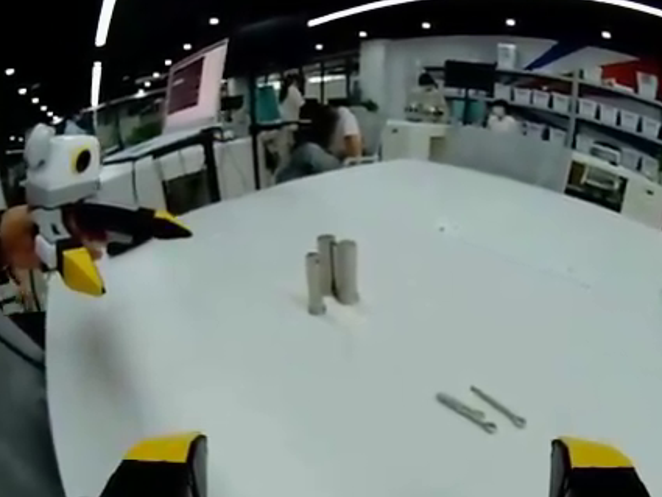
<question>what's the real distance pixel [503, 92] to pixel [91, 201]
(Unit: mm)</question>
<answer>5615</answer>
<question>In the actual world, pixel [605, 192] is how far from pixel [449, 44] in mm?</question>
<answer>3485</answer>
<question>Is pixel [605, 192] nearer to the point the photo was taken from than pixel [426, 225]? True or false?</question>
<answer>false</answer>
